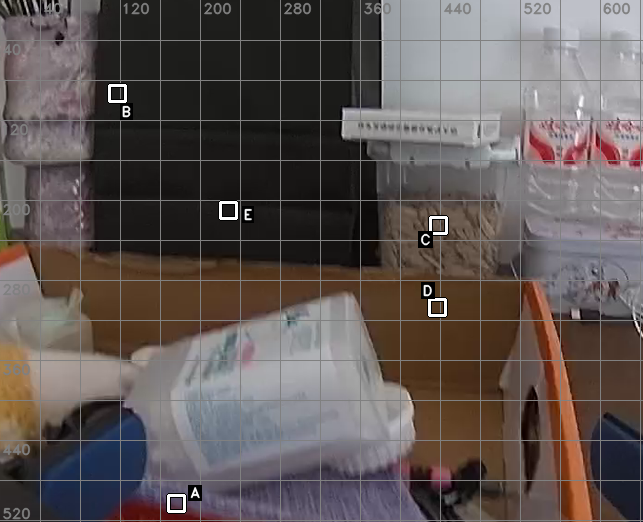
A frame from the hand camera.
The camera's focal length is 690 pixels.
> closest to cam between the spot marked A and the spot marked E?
the spot marked A
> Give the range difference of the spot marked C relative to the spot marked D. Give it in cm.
~16.2 centimetres
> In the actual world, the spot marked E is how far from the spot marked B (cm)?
~15.5 centimetres
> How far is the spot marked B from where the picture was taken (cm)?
~60.3 centimetres
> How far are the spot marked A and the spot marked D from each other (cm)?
~23.0 centimetres
